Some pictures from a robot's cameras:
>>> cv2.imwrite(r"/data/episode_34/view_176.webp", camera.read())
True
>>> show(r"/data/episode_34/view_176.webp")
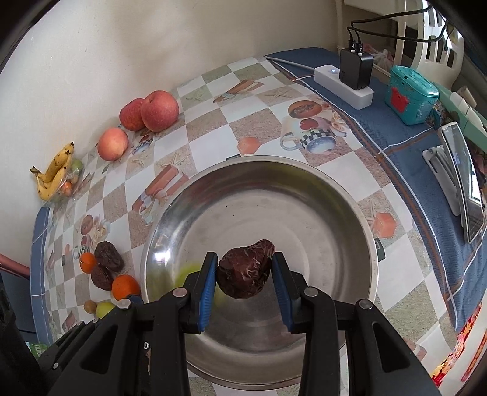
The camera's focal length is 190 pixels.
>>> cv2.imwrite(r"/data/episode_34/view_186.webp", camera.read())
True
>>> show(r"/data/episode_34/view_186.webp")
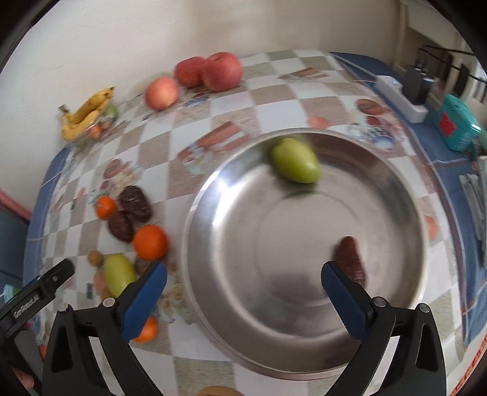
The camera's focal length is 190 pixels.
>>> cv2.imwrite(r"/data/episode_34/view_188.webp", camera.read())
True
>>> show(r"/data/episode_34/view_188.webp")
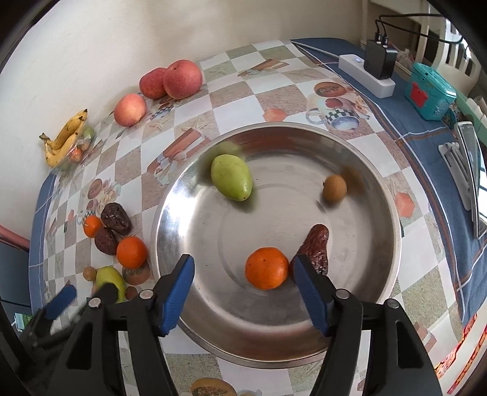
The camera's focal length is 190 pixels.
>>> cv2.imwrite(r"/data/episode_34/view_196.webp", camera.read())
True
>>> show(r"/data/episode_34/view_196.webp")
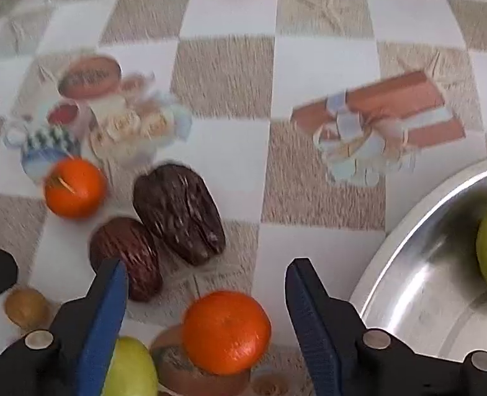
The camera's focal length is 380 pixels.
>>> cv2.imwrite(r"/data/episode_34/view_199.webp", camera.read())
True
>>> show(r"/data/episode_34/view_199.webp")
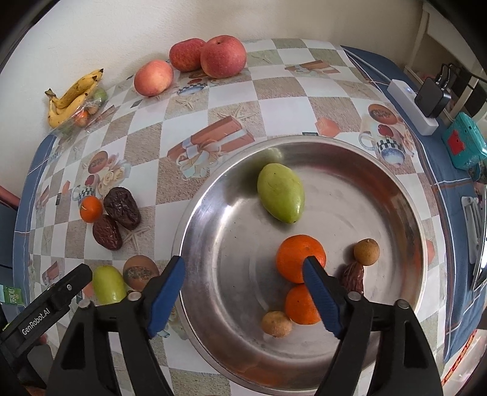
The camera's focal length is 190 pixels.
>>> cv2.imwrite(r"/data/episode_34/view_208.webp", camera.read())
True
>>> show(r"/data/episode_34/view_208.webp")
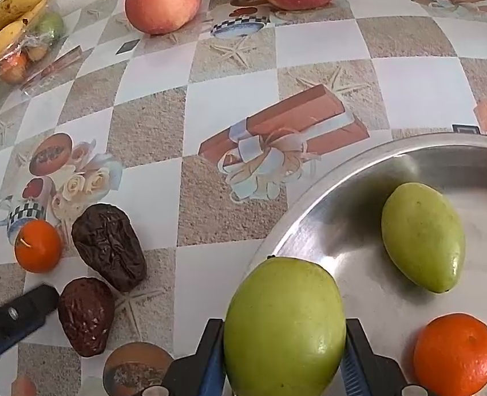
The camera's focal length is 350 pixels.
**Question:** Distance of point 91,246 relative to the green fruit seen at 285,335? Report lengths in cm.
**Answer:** 13.8 centimeters.

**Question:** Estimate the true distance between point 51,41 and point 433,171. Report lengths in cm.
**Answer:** 45.2 centimeters.

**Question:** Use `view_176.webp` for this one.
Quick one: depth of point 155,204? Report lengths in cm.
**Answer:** 24.5 centimeters.

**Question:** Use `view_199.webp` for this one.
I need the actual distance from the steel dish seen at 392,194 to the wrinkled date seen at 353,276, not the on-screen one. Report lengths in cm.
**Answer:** 9.1 centimeters.

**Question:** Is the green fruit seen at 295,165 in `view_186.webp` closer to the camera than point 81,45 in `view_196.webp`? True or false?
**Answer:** True.

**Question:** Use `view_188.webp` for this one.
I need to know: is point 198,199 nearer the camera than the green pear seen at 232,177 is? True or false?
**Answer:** False.

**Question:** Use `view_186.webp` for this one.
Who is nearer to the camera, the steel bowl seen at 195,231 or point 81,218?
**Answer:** The steel bowl seen at 195,231.

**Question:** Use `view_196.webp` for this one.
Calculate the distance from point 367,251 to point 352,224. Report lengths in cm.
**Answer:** 1.6 centimeters.

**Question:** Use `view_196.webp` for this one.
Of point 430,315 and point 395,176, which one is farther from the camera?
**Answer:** Point 395,176.

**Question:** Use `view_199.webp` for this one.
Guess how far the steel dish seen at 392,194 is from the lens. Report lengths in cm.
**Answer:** 14.0 centimeters.

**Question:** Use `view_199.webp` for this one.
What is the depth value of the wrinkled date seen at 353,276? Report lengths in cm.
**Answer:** 12.7 centimeters.

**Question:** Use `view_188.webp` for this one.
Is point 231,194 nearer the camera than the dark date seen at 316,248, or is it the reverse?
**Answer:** The dark date seen at 316,248.

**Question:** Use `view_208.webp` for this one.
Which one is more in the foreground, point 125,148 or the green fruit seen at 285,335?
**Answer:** The green fruit seen at 285,335.

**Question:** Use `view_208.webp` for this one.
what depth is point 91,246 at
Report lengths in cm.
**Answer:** 18.7 centimeters.

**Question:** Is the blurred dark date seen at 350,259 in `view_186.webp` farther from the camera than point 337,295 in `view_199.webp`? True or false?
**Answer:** True.

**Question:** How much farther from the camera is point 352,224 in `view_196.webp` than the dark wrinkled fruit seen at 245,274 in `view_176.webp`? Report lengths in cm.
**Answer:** 8.5 centimeters.

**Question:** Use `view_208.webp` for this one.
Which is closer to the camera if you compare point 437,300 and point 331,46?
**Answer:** Point 437,300.

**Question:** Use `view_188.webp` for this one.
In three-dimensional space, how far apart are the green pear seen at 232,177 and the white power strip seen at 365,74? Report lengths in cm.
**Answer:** 29.8 centimeters.

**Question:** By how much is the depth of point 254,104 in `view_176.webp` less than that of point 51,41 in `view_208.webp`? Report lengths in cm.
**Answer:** 11.2 centimeters.

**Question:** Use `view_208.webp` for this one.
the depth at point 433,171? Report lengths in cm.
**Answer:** 16.3 centimeters.

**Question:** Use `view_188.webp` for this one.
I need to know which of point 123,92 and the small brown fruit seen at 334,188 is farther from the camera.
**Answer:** Point 123,92.

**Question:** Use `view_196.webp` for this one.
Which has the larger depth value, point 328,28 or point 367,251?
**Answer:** Point 328,28.

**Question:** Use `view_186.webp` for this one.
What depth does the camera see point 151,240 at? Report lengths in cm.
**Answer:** 17.0 centimeters.

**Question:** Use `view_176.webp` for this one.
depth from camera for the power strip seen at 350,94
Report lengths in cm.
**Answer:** 22.6 centimeters.

